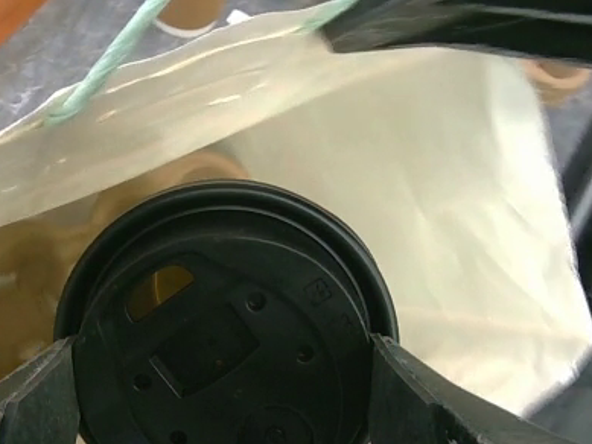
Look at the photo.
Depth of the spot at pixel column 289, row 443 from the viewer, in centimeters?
Approximately 14.3 centimeters.
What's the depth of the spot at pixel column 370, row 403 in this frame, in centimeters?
The depth is 14.3 centimeters.
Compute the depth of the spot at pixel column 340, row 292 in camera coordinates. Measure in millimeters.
Roughly 137 millimeters.
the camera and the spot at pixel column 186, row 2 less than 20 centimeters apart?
No.
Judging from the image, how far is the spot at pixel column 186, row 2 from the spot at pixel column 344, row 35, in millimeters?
Roughly 365 millimeters in a straight line.
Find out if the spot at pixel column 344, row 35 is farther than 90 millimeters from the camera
Yes.
